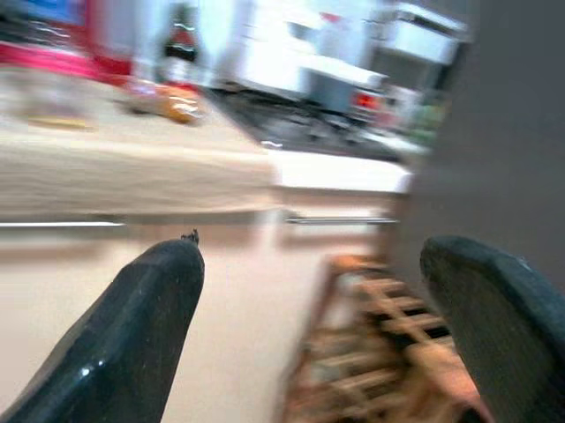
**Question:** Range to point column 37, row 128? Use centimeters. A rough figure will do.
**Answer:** 36 cm from the camera.

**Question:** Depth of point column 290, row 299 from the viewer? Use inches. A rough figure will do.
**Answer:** Somewhere near 25 in.

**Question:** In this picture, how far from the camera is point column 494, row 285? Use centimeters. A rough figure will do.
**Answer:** Looks like 7 cm.

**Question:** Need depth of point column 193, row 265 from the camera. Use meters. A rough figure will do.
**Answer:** About 0.09 m.

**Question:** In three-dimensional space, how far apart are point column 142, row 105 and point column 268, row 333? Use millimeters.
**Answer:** 437 mm

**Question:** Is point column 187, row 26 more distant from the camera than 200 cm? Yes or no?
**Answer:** No

